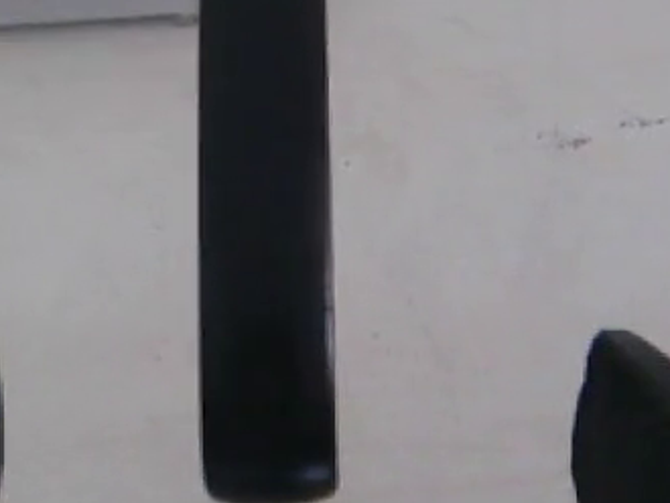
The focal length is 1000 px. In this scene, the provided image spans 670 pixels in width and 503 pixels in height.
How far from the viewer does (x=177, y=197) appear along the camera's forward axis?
226 mm

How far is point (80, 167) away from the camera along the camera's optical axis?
0.746ft

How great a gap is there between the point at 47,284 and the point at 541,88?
0.119 m

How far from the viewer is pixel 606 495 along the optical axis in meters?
0.117

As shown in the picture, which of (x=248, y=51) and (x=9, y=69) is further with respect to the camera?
(x=9, y=69)

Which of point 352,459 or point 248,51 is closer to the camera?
point 248,51

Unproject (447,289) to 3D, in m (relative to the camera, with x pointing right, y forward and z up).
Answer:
(0.024, 0.221, -0.008)

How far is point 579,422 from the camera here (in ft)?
0.410

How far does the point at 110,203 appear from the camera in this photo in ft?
0.742

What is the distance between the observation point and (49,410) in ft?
0.720

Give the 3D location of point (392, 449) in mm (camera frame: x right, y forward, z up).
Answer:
(12, 217, -40)

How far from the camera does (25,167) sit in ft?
0.747

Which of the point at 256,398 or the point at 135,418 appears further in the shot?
the point at 135,418

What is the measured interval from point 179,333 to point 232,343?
91mm

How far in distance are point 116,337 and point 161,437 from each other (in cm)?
2.3

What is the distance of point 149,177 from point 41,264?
3.1cm

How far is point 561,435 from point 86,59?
13.4cm

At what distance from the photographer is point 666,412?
0.101 metres

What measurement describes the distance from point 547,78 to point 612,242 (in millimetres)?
39

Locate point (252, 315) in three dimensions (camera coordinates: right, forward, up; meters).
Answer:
(-0.011, 0.133, -0.008)

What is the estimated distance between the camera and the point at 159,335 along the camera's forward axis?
0.726ft
